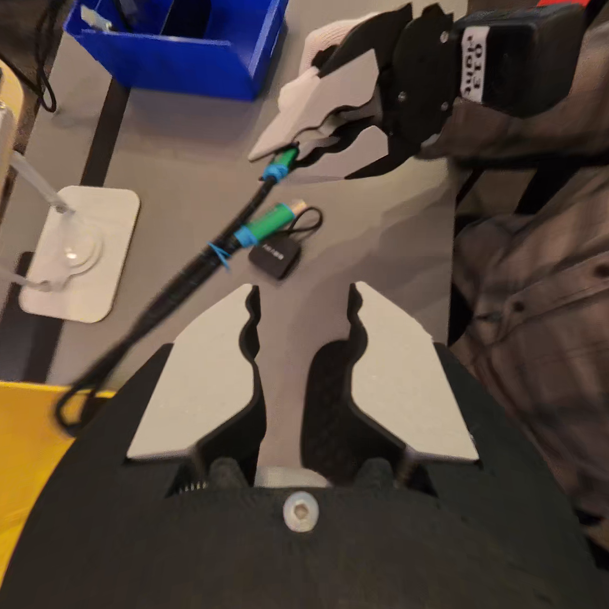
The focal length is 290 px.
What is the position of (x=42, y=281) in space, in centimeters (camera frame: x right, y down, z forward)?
(-40.6, -3.4, 44.8)

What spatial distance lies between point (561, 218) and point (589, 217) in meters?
0.030

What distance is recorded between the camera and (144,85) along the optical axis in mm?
524

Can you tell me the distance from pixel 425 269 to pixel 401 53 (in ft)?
0.850

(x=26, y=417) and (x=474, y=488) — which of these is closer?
(x=474, y=488)

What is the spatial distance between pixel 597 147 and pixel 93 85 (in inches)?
31.54

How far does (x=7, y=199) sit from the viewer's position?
953 millimetres

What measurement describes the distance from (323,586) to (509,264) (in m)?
0.427

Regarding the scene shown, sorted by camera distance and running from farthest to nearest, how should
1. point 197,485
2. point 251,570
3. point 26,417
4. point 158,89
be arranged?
point 158,89
point 26,417
point 197,485
point 251,570

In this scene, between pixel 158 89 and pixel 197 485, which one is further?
pixel 158 89

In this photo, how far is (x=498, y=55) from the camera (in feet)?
0.555

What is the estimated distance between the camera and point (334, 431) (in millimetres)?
353

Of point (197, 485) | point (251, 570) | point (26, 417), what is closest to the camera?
point (251, 570)

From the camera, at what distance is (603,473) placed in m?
0.298

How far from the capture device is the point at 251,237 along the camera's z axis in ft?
0.519

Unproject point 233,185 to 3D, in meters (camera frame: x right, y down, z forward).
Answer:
(-0.113, -0.190, 0.468)

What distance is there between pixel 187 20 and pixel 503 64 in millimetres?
551

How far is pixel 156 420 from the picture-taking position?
6.7 cm

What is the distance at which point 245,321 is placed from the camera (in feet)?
0.328

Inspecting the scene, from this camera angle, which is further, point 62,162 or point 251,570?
point 62,162

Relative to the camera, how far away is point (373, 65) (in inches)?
7.49

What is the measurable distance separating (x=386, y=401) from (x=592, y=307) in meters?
0.322

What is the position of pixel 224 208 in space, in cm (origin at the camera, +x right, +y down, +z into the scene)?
(-12.7, -15.0, 46.2)
